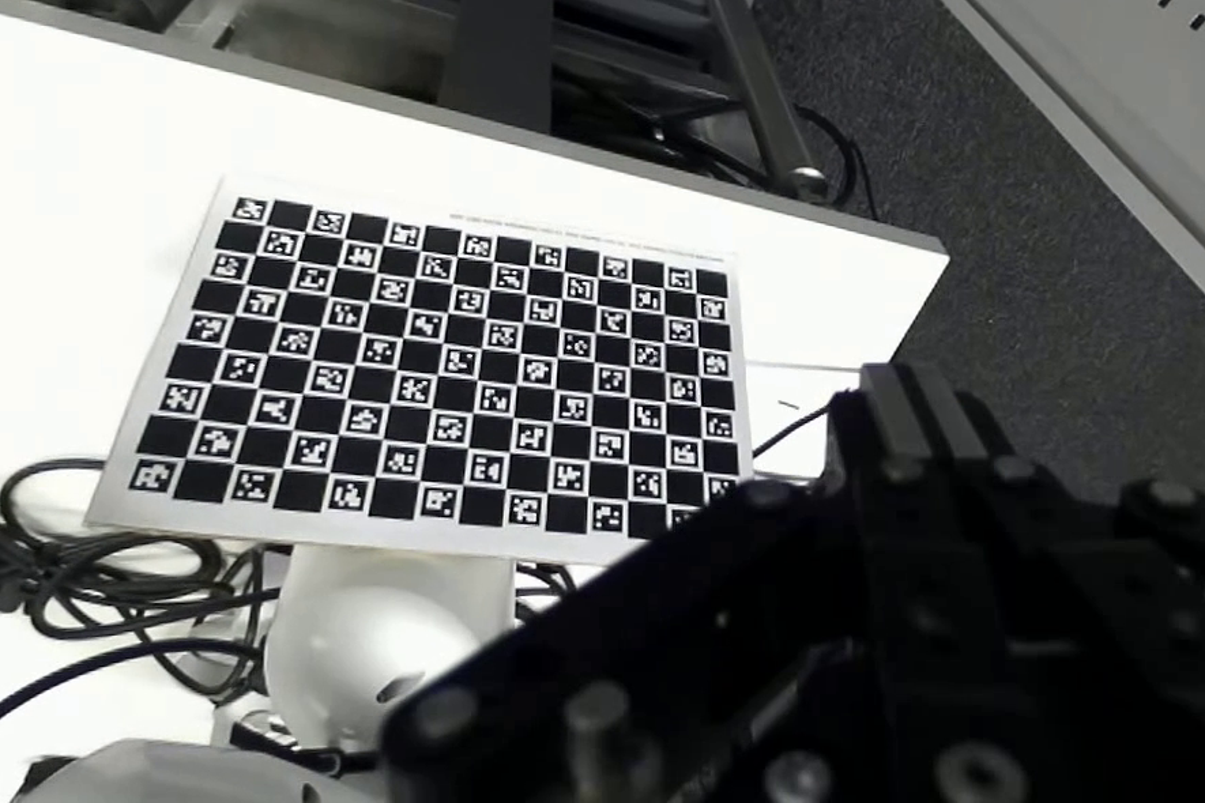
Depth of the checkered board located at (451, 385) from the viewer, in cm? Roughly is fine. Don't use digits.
Forty-eight centimetres

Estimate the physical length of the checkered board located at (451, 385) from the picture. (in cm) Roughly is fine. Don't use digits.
Thirty centimetres

